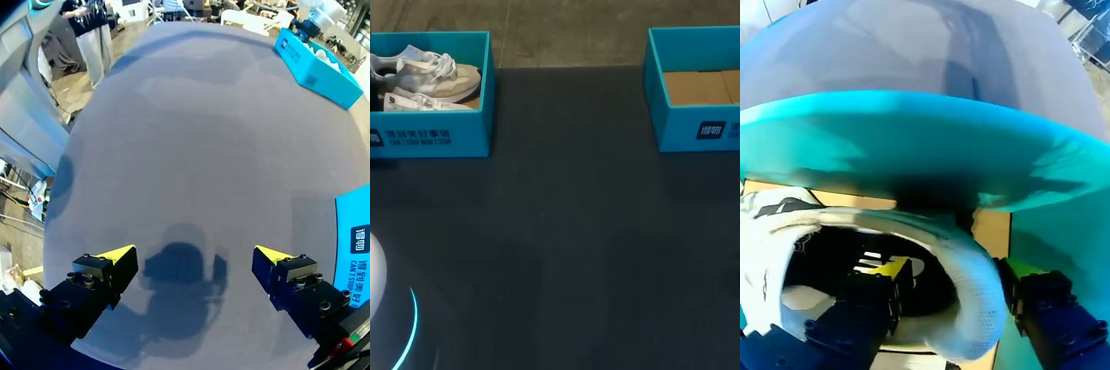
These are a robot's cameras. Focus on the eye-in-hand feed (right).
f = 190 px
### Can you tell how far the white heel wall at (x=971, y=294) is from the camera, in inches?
2.0 in from the camera.

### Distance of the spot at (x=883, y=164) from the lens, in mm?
I'd estimate 83 mm.

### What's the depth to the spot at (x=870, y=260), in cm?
I'd estimate 12.4 cm.

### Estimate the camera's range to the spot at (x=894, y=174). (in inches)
Depth: 3.8 in.

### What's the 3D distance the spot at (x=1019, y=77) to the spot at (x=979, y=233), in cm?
~23.4 cm

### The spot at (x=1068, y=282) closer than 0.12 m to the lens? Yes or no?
yes

